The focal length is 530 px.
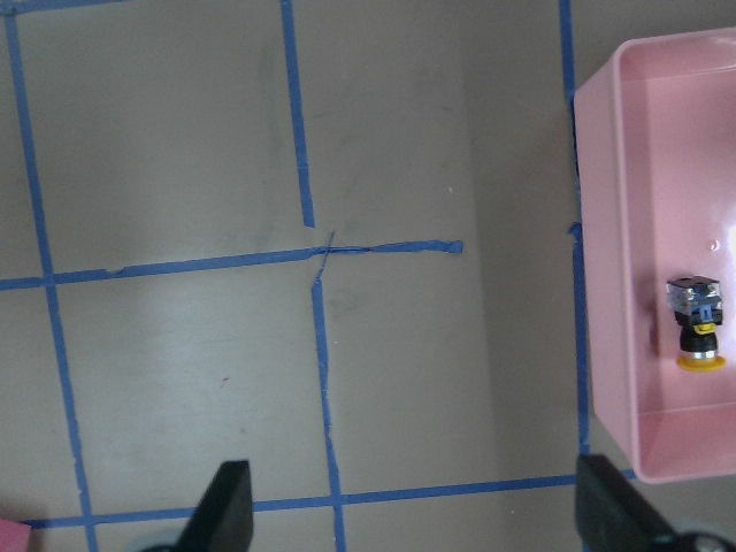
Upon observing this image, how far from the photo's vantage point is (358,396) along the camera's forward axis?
498 mm

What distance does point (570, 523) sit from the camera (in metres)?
0.511

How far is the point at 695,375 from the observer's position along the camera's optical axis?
48.6 centimetres

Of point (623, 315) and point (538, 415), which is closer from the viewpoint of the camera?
point (623, 315)

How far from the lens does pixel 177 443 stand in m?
0.508

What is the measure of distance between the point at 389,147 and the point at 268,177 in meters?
0.110

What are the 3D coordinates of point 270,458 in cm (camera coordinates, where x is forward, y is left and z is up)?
(50.8, 9.4, -17.2)

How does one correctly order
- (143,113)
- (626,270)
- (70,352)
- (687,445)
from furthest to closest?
(70,352) → (143,113) → (687,445) → (626,270)

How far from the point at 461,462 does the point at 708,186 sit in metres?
0.331

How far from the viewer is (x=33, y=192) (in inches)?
18.81

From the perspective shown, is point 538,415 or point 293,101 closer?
point 293,101

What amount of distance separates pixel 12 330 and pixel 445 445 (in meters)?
0.419

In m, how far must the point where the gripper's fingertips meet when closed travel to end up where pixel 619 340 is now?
0.304

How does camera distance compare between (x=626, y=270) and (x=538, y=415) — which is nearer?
(x=626, y=270)

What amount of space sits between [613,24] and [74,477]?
642mm

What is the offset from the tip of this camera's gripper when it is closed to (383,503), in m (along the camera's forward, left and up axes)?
(0.351, -0.001, -0.158)

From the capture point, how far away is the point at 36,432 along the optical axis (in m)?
0.509

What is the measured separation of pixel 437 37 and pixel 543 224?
18.5cm

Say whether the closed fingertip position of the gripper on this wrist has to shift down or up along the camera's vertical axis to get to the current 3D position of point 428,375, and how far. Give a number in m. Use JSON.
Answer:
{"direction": "down", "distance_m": 0.033}

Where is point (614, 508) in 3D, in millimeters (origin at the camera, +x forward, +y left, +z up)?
(123, -56, -53)

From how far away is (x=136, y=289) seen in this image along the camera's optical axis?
19.23 inches

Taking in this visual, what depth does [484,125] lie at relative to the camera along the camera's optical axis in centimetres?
46.2

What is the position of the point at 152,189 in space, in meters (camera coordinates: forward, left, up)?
(0.476, 0.193, 0.079)

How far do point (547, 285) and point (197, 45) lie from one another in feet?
1.220

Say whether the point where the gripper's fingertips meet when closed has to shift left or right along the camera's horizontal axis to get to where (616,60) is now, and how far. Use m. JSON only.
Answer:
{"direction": "right", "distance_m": 0.154}

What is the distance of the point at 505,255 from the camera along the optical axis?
1.567 feet

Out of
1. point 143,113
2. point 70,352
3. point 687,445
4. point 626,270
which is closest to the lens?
point 626,270
